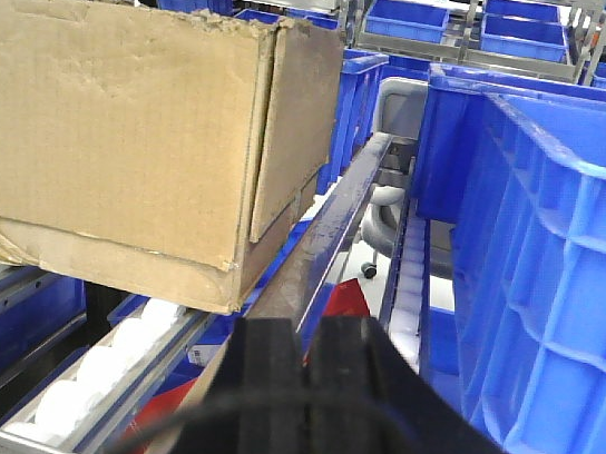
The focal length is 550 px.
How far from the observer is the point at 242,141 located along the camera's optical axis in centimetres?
33.6

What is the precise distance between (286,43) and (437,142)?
373 mm

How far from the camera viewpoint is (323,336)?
109 mm

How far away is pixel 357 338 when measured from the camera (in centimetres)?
10.9

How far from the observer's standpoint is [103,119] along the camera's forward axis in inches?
13.68

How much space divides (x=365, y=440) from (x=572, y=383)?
0.655 feet

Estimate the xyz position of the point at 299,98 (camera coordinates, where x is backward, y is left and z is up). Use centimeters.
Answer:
(-40.9, 0.3, 9.6)

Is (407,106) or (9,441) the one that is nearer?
(9,441)

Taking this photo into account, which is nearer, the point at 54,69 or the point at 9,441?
the point at 9,441

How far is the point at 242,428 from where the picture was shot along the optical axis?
0.082 meters

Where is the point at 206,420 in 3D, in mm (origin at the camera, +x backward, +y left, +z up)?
(-84, 14, -29)

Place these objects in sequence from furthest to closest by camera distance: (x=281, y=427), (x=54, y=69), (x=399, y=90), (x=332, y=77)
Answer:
(x=399, y=90)
(x=332, y=77)
(x=54, y=69)
(x=281, y=427)

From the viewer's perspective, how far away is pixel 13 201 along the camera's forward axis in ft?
1.267

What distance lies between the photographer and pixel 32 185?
1.238ft

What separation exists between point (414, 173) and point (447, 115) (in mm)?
86

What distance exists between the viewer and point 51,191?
1.234 feet

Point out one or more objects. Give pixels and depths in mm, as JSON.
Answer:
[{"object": "tall blue crate", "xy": [555, 269], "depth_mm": 242}]

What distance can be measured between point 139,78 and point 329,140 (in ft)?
1.079
